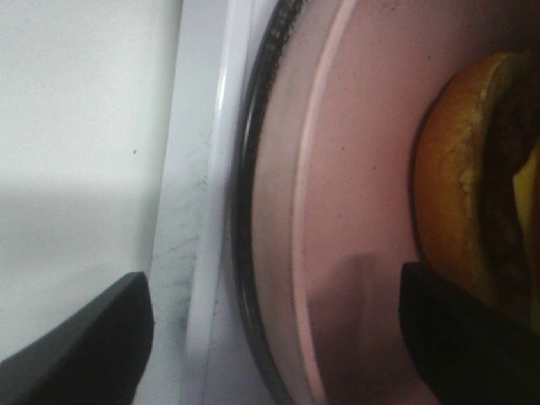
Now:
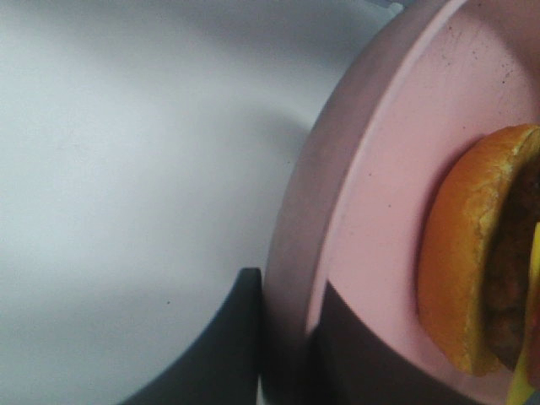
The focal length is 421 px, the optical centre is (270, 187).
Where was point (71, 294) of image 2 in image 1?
out of view
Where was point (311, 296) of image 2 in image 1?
moved
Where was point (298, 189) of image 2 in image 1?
moved
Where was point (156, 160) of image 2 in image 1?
out of view
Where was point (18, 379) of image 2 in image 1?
out of view
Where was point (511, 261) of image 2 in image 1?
moved
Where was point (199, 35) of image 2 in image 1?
out of view
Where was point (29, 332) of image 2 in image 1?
out of view
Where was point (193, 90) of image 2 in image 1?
out of view
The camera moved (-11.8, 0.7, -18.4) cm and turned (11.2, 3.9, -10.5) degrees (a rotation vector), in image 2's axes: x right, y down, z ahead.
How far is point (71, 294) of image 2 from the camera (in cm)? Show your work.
Same point in image 1: out of view, so can't triangulate
Estimated depth: about 19.8 cm
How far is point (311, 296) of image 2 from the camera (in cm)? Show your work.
Same point in image 1: it moved, so can't triangulate
Estimated depth: about 8.2 cm
